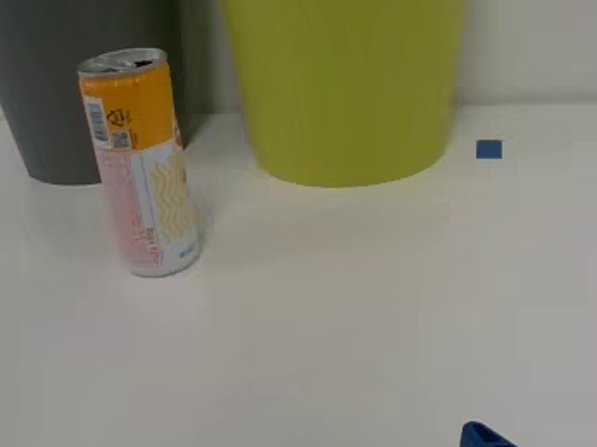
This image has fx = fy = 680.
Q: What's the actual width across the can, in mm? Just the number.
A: 52
